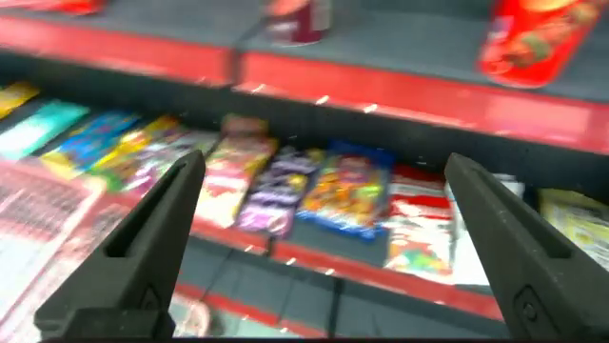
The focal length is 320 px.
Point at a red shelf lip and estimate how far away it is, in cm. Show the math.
Pixel: (510, 113)
Opposite edges: (421, 121), (429, 77)
Size in the image = √((429 - 421)² + (121 - 77)²) = 45 px
Physical size ≈ 4.1 cm
Depth = focal length · physical size / size in the image = 320 · 4.1 / 45 = 29.2 cm
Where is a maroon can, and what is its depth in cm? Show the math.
Pixel: (301, 17)
Opposite edges: (269, 22), (330, 22)
Size in the image = 330 - 269 = 61 px
Physical size ≈ 6.5 cm
Depth = focal length · physical size / size in the image = 320 · 6.5 / 61 = 34.1 cm
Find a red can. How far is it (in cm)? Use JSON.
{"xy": [540, 29], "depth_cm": 24.6}
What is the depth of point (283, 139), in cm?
80.4
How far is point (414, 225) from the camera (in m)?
0.615
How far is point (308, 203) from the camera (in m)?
0.651
